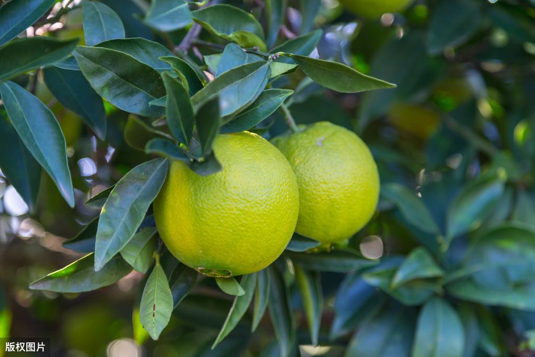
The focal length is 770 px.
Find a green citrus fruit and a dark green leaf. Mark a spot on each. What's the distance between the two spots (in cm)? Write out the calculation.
Green citrus fruit: pixel (230, 209), depth ≈ 40.4 cm
Dark green leaf: pixel (128, 208), depth ≈ 40.5 cm
Gap across the image ≈ 5.4 cm
Depth gap = 40.5 - 40.4 = 0.1 cm
Total distance = √(gap across the image² + depth gap²) = √(5.4² + 0.1²) = 5.4 cm
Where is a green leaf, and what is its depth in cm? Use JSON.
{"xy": [338, 75], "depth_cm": 43.2}
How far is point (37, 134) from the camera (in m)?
0.42
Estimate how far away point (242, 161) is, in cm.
41.2
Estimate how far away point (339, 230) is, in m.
0.49
